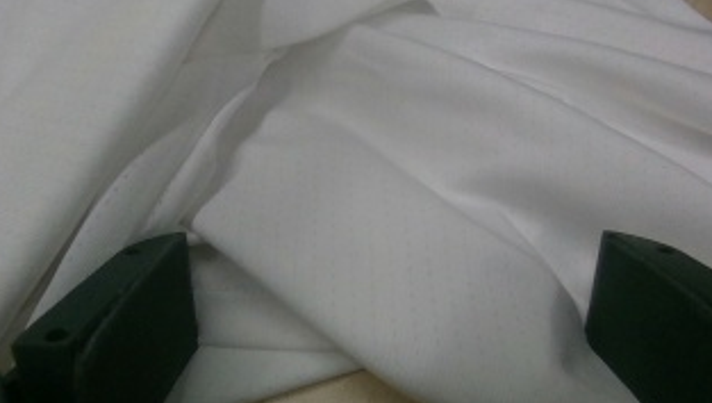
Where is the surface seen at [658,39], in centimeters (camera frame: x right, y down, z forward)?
(8.1, -4.3, 13.5)

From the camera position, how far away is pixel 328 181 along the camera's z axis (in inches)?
3.86

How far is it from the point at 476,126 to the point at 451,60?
2.0cm

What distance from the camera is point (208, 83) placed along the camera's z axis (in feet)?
0.352

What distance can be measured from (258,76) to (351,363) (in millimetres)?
67

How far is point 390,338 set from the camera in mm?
84

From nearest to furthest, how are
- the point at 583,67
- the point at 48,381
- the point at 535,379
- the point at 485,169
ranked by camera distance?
1. the point at 48,381
2. the point at 535,379
3. the point at 485,169
4. the point at 583,67

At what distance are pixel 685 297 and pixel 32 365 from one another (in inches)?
3.45

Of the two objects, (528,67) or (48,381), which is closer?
(48,381)

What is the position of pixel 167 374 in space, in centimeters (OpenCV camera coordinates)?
(-3.1, 2.9, 7.9)

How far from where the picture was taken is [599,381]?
8.2 centimetres

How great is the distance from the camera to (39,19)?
112mm

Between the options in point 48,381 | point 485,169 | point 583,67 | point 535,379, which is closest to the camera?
point 48,381

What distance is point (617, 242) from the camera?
83mm

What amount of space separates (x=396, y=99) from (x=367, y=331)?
0.179 feet

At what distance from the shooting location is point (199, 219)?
0.312 ft

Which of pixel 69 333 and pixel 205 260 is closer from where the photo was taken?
pixel 69 333

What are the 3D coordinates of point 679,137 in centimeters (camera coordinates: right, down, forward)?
(7.4, -1.5, 11.6)

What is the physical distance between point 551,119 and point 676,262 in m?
0.039

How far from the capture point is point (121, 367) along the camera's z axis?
67 millimetres

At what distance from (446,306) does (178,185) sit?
2.20 inches

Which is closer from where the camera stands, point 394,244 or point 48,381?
point 48,381

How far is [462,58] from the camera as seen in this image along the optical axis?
0.381 feet
